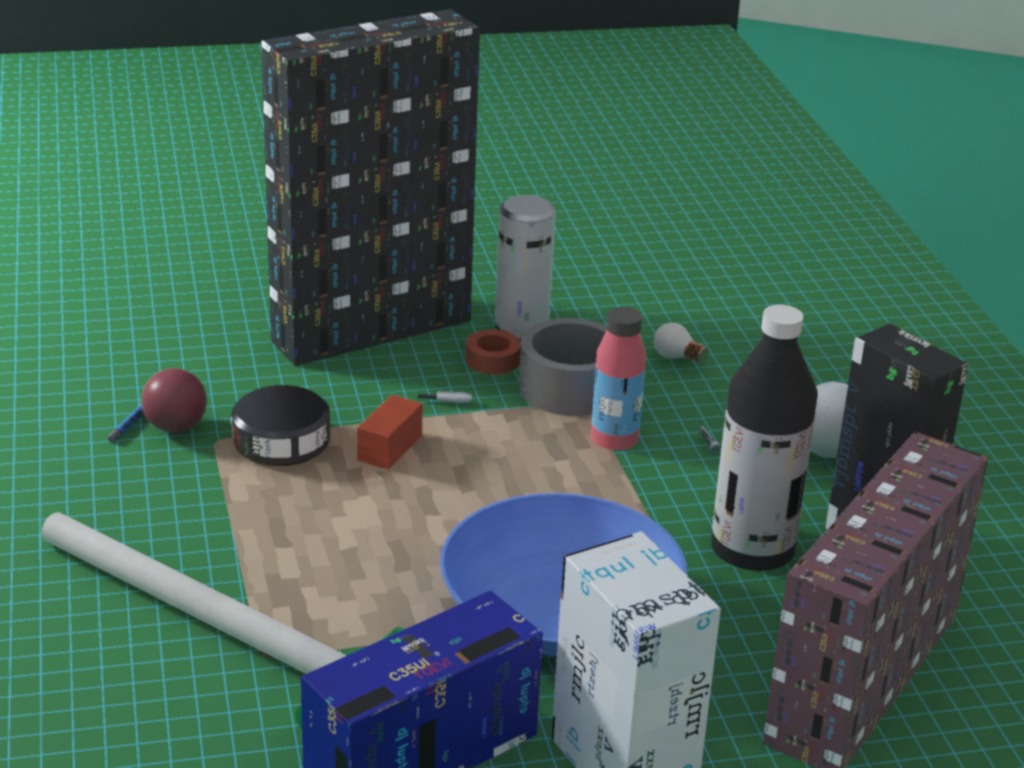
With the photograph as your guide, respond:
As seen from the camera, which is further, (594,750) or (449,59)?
(449,59)

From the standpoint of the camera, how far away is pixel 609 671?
1207 mm

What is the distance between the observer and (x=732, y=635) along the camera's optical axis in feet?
4.652

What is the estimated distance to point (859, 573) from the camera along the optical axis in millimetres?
1238

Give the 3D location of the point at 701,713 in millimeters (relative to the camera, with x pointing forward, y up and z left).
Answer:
(1228, -219, -126)

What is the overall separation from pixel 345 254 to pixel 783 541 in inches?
19.55

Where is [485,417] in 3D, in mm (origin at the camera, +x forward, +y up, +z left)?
(1670, -30, 24)

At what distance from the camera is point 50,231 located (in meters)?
1.950

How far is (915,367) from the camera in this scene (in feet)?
4.633

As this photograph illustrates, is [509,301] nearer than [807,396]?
No

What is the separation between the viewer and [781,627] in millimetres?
1258

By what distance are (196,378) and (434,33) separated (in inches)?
14.60

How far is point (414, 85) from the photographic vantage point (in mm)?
1655

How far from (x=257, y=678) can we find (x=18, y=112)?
1092 millimetres

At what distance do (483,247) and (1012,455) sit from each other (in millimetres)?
604

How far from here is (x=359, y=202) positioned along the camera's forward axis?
1.684 metres

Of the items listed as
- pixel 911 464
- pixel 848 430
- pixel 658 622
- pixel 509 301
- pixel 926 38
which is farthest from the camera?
pixel 926 38
